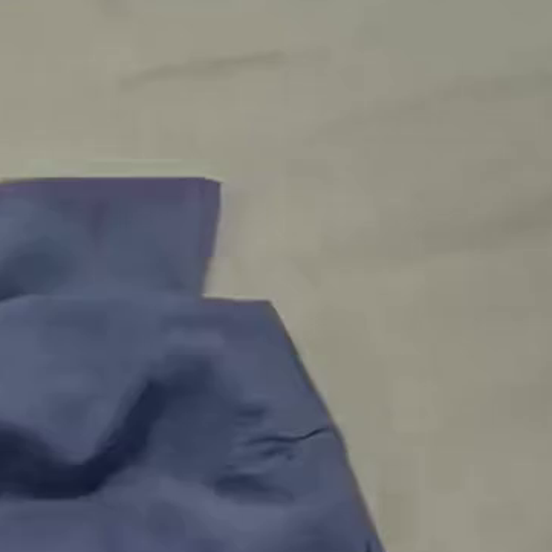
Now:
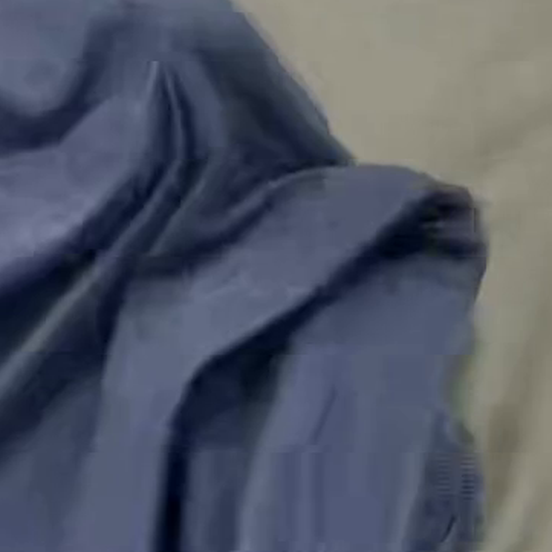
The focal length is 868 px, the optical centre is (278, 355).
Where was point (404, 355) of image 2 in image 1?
out of view
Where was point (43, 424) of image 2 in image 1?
out of view
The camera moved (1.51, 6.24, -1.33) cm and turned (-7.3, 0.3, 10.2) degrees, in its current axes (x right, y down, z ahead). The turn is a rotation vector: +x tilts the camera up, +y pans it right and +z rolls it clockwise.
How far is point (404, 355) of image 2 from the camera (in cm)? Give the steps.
Same point in image 1: out of view, so can't triangulate
Depth by eye ≈ 13.4 cm
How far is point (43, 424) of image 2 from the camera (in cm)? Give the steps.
Same point in image 1: out of view, so can't triangulate
Depth by eye ≈ 14.5 cm
